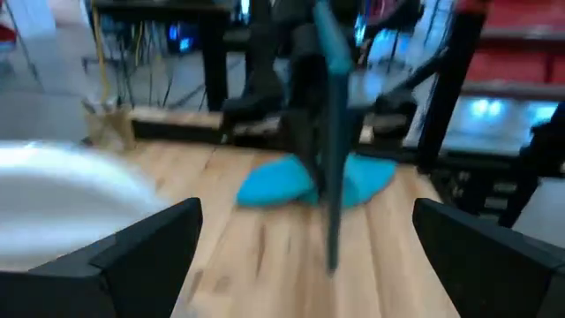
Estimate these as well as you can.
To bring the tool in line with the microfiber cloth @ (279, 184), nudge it left.
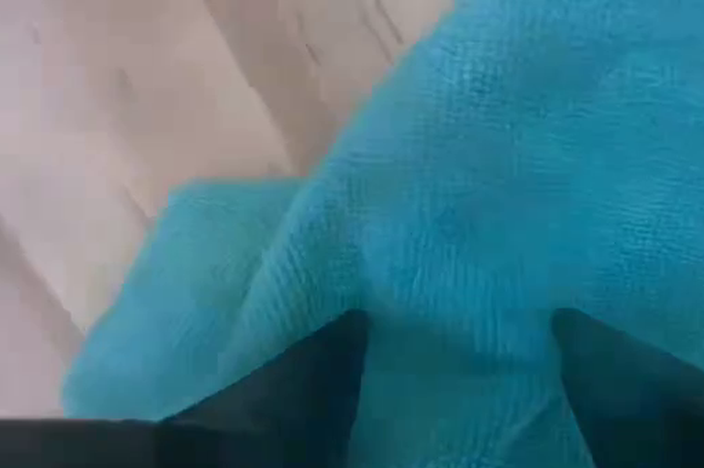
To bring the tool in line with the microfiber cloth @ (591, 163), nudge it right.
